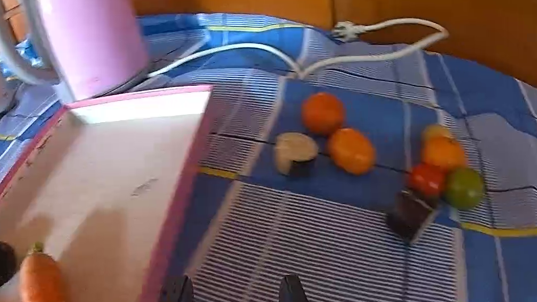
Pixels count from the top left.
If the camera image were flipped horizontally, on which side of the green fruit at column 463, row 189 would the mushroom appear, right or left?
right
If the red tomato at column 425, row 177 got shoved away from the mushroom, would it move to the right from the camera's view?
yes
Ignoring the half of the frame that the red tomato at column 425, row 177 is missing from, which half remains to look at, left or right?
right
